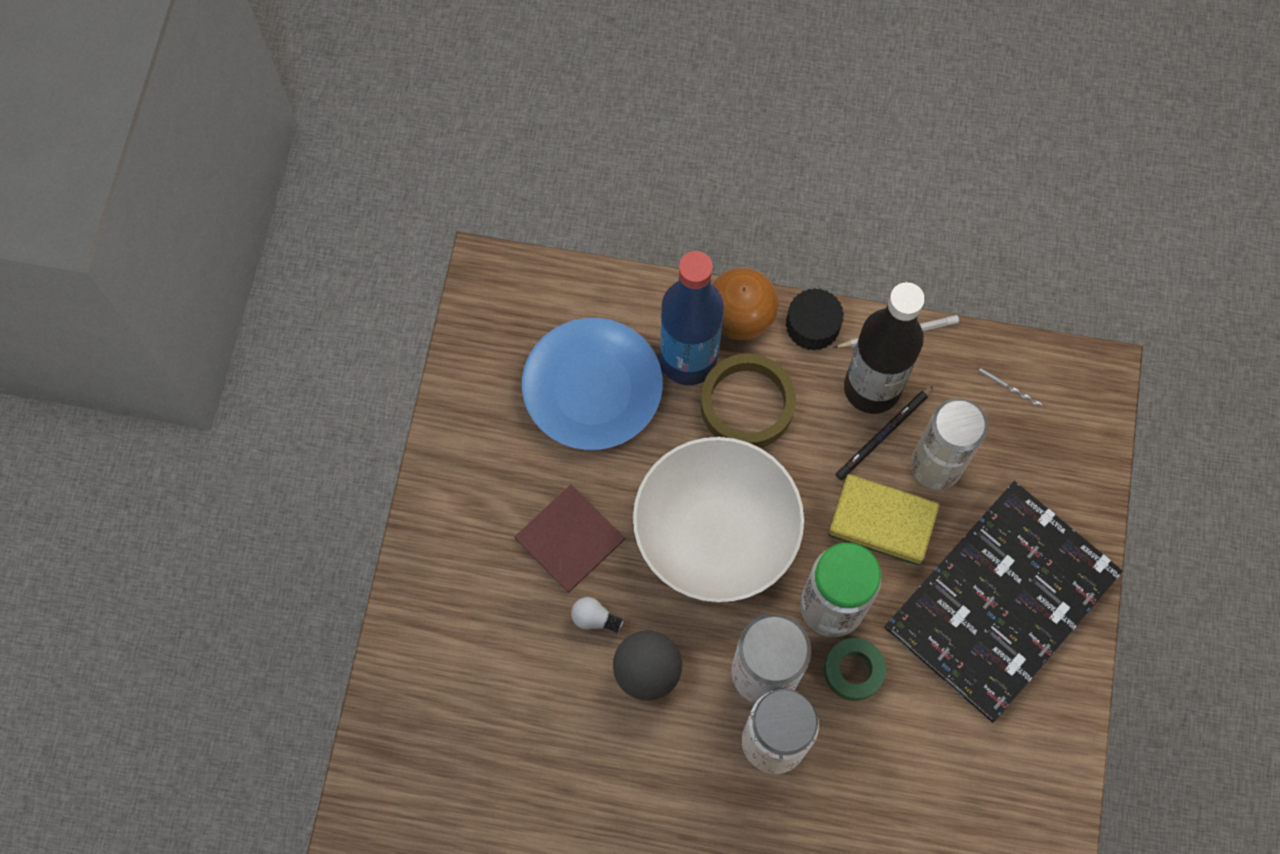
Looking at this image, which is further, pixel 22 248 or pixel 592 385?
pixel 22 248

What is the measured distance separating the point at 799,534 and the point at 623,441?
0.671ft

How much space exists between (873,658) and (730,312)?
0.372m

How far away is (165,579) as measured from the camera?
8.152 feet

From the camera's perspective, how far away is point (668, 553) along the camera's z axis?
1603 mm

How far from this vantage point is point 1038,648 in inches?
61.89

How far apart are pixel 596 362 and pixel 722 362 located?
0.431 ft

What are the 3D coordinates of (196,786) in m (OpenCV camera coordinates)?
(-0.654, 0.530, 2.384)

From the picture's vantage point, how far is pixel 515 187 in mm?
2700

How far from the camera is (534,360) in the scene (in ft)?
5.463

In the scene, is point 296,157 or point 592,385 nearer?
point 592,385

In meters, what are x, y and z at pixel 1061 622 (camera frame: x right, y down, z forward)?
(0.412, 0.191, 1.580)

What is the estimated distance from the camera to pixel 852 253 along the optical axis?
2.661 m

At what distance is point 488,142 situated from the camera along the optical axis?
107.37 inches

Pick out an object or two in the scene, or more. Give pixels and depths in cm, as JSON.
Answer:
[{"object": "ball", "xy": [647, 665], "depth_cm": 151.4}, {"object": "plate", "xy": [592, 383], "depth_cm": 167.1}]

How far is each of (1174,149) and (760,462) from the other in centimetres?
145.2

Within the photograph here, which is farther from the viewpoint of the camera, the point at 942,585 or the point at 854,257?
the point at 854,257

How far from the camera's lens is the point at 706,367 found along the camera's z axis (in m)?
1.639
